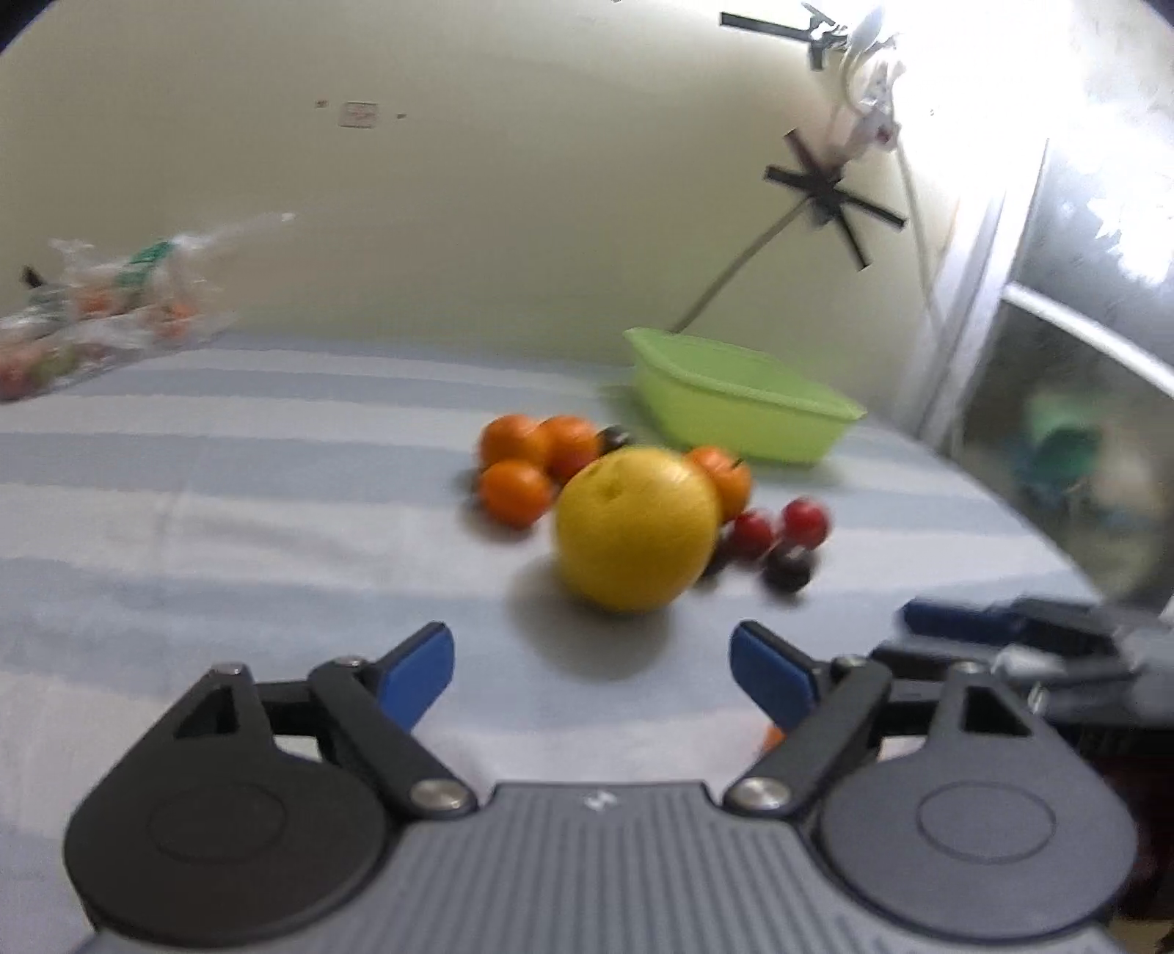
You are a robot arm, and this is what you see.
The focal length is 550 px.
Q1. Across the image, toward the striped cloth at (266,505), which way does the round yellow citrus fruit at (637,518) need to go? Left or right?
A1. Left.

Q2. Does the round yellow citrus fruit at (637,518) measure wider than 10 centimeters? True or false?
A2. False.

Q3. When the striped cloth at (266,505) is moved to the lime-green tub at (711,392), does it go right or left in the photo?
A3. Right.

Q4. Versus the round yellow citrus fruit at (637,518), is the lime-green tub at (711,392) closer or farther in camera depth?
A4. Farther.

